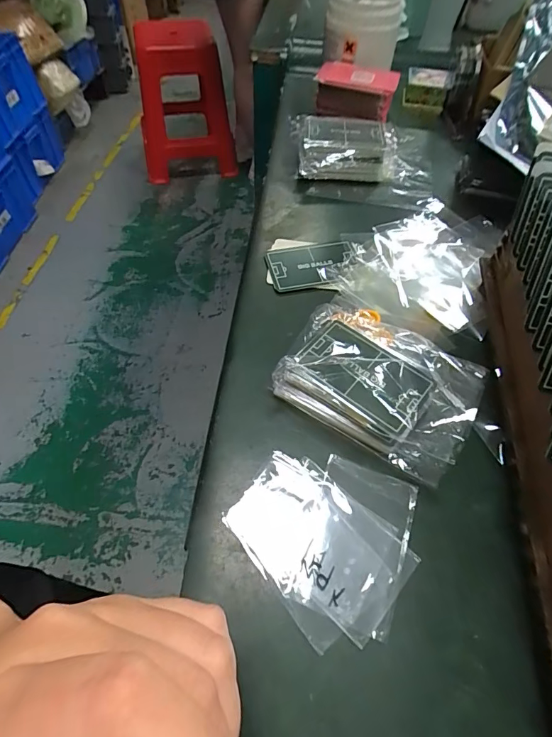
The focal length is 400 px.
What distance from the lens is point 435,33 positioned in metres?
0.642

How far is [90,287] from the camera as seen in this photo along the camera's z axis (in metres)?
1.403

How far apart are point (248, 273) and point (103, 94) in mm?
2643

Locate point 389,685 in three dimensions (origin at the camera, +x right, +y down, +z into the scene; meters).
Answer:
(0.056, 0.156, 0.199)

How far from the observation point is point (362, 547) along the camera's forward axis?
234 mm

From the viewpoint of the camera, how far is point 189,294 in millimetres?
1408

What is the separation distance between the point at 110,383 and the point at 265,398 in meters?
1.008

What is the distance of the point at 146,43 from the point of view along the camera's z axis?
157.5 cm

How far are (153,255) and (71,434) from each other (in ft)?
2.483

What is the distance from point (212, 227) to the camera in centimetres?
164.7

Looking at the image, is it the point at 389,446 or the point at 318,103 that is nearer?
the point at 389,446

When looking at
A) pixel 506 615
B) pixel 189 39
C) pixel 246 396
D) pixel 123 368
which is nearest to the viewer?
pixel 506 615

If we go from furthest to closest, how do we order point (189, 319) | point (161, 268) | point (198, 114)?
point (198, 114), point (161, 268), point (189, 319)

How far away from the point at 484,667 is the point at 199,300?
4.277 feet

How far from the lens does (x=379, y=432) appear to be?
259mm

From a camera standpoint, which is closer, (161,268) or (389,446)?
(389,446)

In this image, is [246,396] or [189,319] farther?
[189,319]

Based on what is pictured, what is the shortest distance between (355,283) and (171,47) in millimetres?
1800

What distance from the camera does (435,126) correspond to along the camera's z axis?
1.733ft

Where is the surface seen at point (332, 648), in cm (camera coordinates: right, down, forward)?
(2.9, 14.3, 20.6)

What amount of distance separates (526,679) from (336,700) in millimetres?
95

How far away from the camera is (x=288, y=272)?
1.189ft

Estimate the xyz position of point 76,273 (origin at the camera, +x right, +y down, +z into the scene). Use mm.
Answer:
(-765, -366, 1550)
